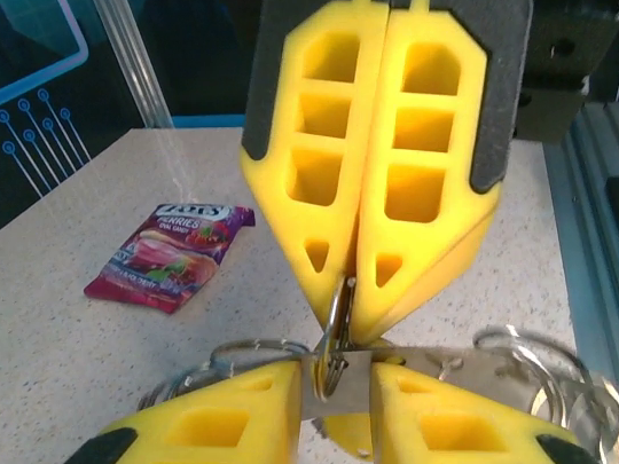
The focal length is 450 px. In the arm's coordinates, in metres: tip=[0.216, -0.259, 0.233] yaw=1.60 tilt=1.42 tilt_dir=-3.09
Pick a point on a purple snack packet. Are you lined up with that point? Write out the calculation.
Purple snack packet: at (173, 257)
Going straight down, the gripper lands at: (335, 386)
Gap right in the image ≈ -0.201 m
Gap up in the image ≈ 0.300 m
Image right, in the arm's axes = (cos(yaw), sin(yaw)) = (cos(1.60), sin(1.60)) = (-0.029, 1.000)
Image up, in the arm's axes = (-sin(yaw), cos(yaw)) = (-1.000, -0.029)
Move = gap right * image right + gap up * image up = -0.201 * (-0.029, 1.000) + 0.300 * (-1.000, -0.029) = (-0.294, -0.210) m
Target = tip + move = (0.216, -0.259) + (-0.294, -0.210) = (-0.078, -0.469) m
Distance to move = sqrt((-0.294)^2 + (-0.210)^2) = 0.361 m
Lined up (within 0.02 m)? 0.361 >= 0.02, so no
